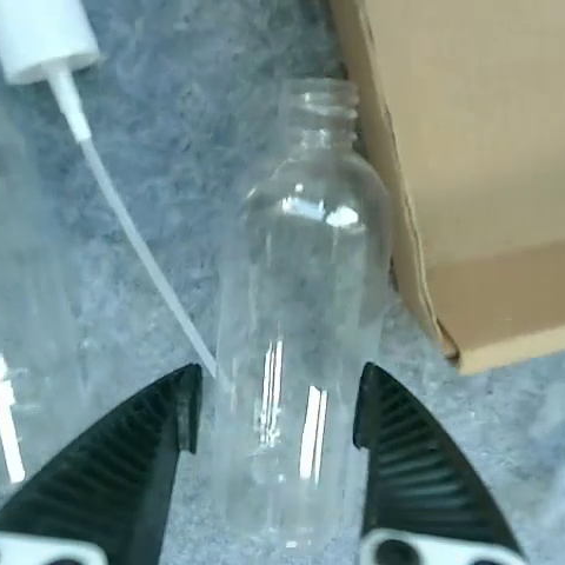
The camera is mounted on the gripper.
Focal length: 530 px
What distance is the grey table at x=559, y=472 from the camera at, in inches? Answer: 6.9 in from the camera.
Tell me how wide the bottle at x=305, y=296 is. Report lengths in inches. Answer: Probably around 1.9 in.
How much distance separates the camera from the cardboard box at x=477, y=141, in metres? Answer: Looks like 0.144 m.
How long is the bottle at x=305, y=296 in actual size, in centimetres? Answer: Estimated 15.0 cm.
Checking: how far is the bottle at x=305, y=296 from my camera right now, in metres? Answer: It's about 0.158 m away.
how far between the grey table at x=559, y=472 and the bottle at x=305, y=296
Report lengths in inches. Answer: The distance is about 4.2 in.
